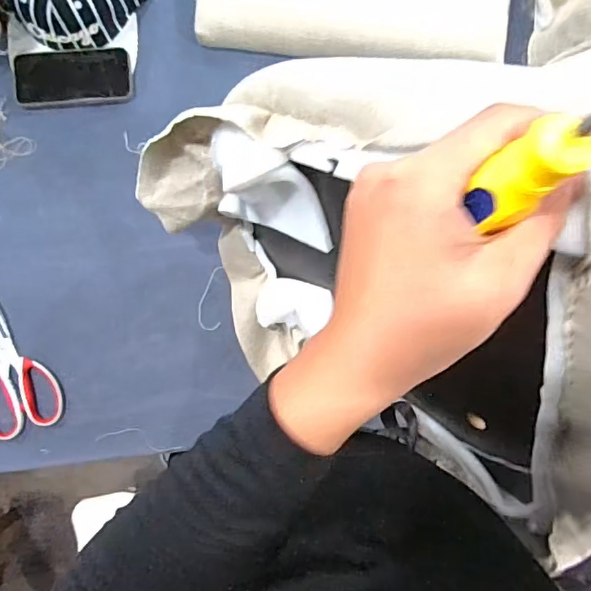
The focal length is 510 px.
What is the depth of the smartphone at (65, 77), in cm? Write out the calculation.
Edge pixels: (14, 82), (132, 74)
Actual span parallel to the image plane: about 17.1 cm
Apparent span = sqrt((132 - 14)^2 + (82 - 74)^2) = 118 px
Depth = focal length * actual span / apparent span = 510 * 17.1 / 118 = 73.9 cm
